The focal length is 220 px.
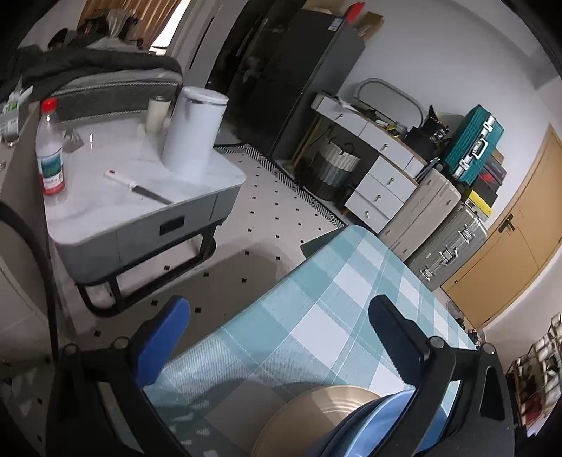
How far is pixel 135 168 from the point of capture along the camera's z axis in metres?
0.482

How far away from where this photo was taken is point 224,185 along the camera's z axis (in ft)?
2.006

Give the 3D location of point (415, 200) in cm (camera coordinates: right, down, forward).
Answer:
(93.7, -23.8, 126.1)

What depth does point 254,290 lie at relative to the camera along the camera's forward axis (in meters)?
0.865

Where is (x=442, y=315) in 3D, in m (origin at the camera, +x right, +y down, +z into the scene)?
(0.430, 0.210, 0.421)

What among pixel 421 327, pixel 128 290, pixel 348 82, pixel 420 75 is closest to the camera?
pixel 421 327

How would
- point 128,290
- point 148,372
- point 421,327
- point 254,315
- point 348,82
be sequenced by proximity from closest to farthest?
point 148,372 → point 254,315 → point 421,327 → point 128,290 → point 348,82

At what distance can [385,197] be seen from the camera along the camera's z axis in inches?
55.22

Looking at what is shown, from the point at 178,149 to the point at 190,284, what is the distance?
0.484 metres

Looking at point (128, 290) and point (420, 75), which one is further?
point (420, 75)

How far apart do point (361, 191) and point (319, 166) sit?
39.3 centimetres

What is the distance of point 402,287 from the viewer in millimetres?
434

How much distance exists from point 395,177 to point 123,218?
152.9 centimetres

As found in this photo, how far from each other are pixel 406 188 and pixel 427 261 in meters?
0.544

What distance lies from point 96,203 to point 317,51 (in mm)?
1879

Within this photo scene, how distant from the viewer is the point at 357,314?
0.319 m

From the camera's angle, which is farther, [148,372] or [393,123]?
[393,123]

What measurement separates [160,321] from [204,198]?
1.660 ft

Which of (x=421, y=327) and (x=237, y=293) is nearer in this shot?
(x=421, y=327)

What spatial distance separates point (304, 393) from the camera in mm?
177

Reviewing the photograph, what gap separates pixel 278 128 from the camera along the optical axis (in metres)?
1.743

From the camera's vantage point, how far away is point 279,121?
172.5 centimetres

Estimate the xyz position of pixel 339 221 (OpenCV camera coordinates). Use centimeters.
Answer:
(46.3, -10.8, 161.8)
